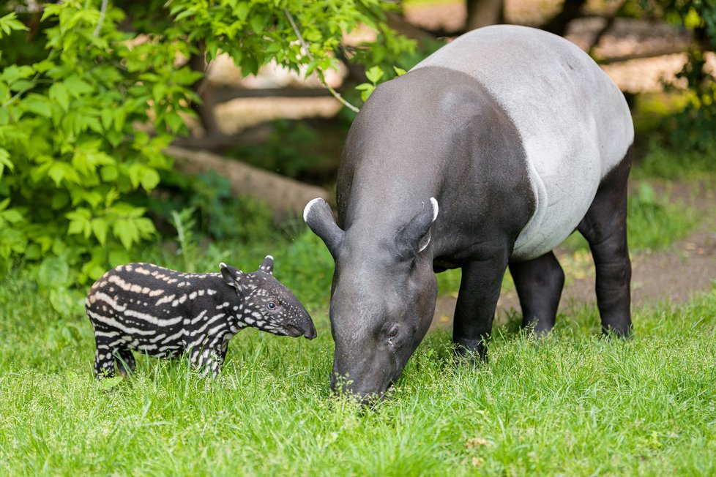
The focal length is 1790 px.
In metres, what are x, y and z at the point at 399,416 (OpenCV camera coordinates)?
(0.18, 0.79, 7.88)

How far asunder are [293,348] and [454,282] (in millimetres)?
4165

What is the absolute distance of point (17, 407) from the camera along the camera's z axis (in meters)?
8.98

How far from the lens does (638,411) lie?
810cm

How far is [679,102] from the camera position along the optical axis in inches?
1034

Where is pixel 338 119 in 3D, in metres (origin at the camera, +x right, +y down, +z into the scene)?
(-0.27, -1.64, 24.64)

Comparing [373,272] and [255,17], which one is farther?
[255,17]

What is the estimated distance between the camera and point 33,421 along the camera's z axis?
8.47 meters

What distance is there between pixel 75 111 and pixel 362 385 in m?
5.93

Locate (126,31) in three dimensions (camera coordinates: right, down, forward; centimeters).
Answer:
(-245, -218, 1884)

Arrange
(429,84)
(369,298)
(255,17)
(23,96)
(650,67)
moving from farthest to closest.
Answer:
(650,67)
(23,96)
(255,17)
(429,84)
(369,298)

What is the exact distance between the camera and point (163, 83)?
13.7 m

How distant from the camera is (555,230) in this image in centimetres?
1023

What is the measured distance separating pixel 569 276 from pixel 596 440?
312 inches

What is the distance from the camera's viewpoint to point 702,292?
1325 centimetres

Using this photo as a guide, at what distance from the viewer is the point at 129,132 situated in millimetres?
14500

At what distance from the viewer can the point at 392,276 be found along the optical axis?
7.86 m

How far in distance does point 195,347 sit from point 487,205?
1728mm

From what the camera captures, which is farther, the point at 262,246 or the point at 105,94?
the point at 262,246

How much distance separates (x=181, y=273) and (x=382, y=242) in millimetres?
2093

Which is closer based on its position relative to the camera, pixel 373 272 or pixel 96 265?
pixel 373 272

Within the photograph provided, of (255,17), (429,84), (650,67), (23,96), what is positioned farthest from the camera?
(650,67)

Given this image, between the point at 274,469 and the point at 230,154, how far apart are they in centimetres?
1594
